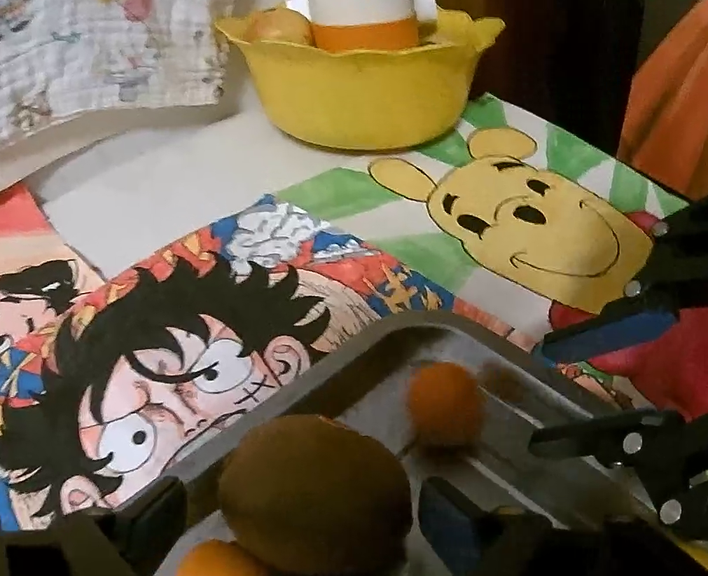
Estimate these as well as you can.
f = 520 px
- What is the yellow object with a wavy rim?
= It is a yellow bowl or basin.
- Which of the yellow bowl at (354, 92) and the metal tray at (522, 366) is at the front, depth-wise?
= metal tray
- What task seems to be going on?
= A gripper seems to be picking up or placing fruit at a tray.
- What is the direct line distance between the metal tray at (522, 366) and the brown kiwi at (316, 495) in cm? Digits only.
= 12.3
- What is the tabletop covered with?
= It is covered with colourful cartoon character drawings and white paper or a white surface.
